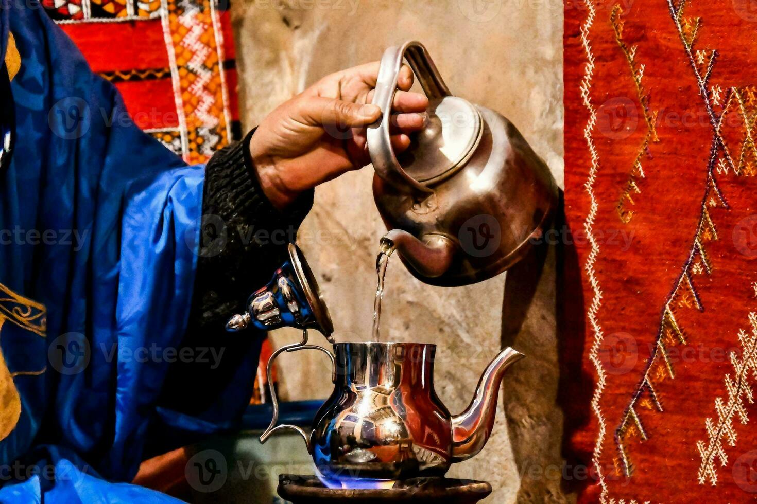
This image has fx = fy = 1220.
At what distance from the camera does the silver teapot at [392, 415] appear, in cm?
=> 111.0 cm.
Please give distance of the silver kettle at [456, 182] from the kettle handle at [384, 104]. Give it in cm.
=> roughly 11.2 cm
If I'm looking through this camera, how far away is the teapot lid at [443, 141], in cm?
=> Looks like 124.5 cm.
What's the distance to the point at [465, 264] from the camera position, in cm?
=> It's roughly 127.3 cm from the lens.
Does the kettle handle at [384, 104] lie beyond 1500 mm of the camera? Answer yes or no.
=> no
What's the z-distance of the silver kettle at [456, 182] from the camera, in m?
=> Somewhere near 1.234 m.
